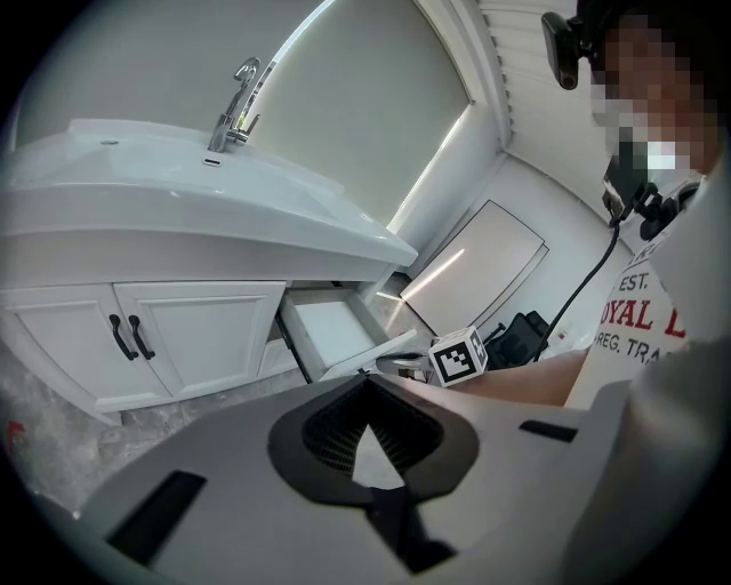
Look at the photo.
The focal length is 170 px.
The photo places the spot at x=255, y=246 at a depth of 0.23 meters.
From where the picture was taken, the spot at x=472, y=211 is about 2.42 meters away.
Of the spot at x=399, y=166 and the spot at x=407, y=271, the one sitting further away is the spot at x=407, y=271.
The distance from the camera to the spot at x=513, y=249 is 1.80 meters.
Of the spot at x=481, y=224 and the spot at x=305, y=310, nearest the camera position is the spot at x=305, y=310.
